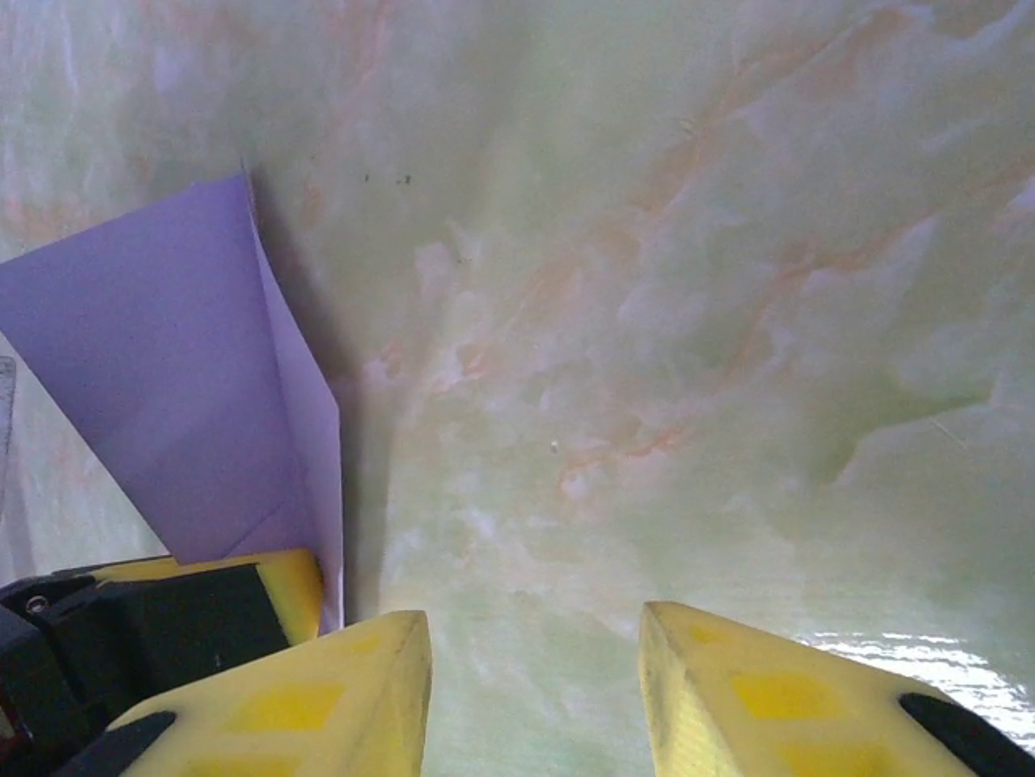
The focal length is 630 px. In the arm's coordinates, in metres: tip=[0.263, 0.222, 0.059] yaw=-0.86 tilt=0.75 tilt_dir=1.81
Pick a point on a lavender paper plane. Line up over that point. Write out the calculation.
Lavender paper plane: pixel (152, 322)
Going straight down, the gripper lands at: (681, 543)
Error right in the picture ≈ -0.155 m
Error up in the picture ≈ 0.048 m
Picture right, in the arm's axes = (cos(yaw), sin(yaw)) = (cos(-0.86), sin(-0.86)) = (0.652, -0.758)
Picture up, in the arm's axes = (-sin(yaw), cos(yaw)) = (0.758, 0.652)
Move = error right × picture right + error up × picture up = -0.155 × (0.652, -0.758) + 0.048 × (0.758, 0.652) = (-0.065, 0.149) m
Goal = tip + move = (0.263, 0.222) + (-0.065, 0.149) = (0.198, 0.371) m
Distance to move = √((-0.065)² + 0.149²) = 0.163 m
Lined up before the move (within 0.02 m)? 0.163 ≥ 0.02, so no
